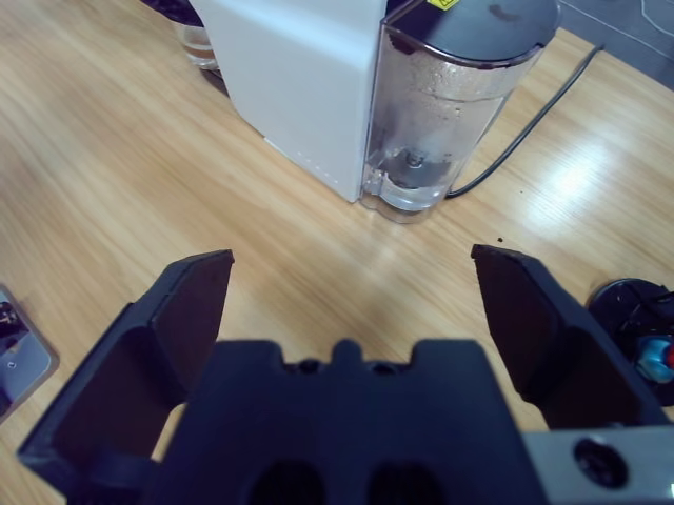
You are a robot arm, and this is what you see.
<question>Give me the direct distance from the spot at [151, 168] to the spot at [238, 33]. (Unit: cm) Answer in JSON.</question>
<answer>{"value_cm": 16.1}</answer>
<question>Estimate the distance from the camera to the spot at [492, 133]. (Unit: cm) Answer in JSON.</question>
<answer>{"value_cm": 34.8}</answer>
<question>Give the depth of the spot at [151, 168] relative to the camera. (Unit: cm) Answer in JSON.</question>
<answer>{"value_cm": 31.4}</answer>
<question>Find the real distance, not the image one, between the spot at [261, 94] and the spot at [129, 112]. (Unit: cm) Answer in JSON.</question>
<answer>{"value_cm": 17.8}</answer>
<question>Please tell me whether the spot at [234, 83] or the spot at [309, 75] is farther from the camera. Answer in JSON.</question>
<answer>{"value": "spot at [234, 83]"}</answer>
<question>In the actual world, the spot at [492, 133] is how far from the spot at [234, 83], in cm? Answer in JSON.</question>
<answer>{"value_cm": 27.4}</answer>
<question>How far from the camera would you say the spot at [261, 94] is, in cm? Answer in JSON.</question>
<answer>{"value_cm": 27.2}</answer>
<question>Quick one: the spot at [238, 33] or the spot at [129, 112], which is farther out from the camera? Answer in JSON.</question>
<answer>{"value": "spot at [129, 112]"}</answer>
